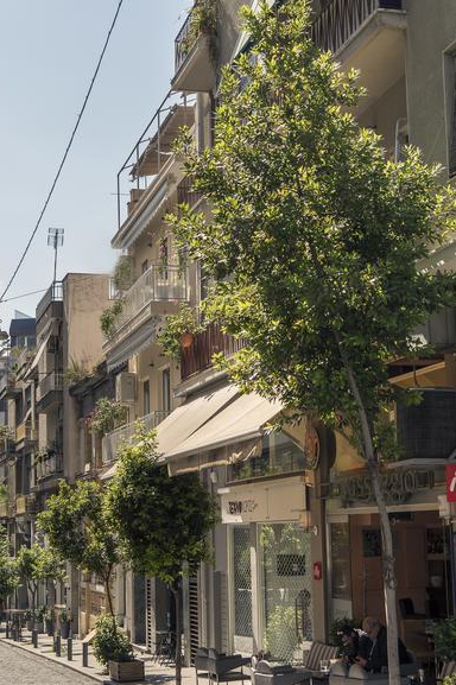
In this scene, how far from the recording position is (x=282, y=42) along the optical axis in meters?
12.7

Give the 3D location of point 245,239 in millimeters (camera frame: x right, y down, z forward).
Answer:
(192, -1149, 12460)

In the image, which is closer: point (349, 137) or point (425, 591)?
point (349, 137)

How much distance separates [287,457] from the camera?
2124cm

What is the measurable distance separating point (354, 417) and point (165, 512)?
9.22 metres

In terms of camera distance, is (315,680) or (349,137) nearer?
(349,137)

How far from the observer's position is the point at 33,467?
57776 millimetres

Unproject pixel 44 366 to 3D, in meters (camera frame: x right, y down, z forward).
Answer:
(-8.77, 1.14, 53.81)

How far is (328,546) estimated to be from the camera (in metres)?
19.1

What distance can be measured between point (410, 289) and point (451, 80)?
4271 mm

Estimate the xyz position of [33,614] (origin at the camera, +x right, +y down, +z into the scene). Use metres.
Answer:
(-6.84, 9.58, 39.63)

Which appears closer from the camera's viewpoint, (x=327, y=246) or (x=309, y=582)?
(x=327, y=246)

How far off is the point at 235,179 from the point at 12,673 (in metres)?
18.3

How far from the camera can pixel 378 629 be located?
45.4ft

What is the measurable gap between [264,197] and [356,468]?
6128 millimetres

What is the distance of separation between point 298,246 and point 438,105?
4.02 meters

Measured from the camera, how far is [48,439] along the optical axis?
54.1m

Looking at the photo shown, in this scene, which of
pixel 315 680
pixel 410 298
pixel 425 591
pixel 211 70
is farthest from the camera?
pixel 211 70

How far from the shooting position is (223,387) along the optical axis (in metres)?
24.3

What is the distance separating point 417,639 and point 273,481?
4568 mm

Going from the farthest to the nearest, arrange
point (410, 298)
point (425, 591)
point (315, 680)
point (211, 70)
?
1. point (211, 70)
2. point (425, 591)
3. point (315, 680)
4. point (410, 298)

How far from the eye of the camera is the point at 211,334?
85.9 ft

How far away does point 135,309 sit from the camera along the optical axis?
31898 millimetres
